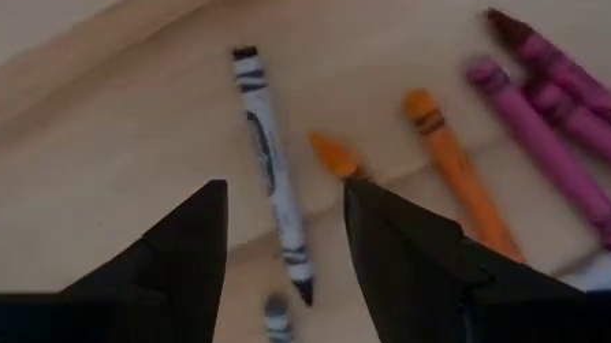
How much space is there between your fingertips and the grey-white crayon at pixel (268, 148)? Measure in cm. Tell me briefly. Answer: My estimate: 4 centimetres.
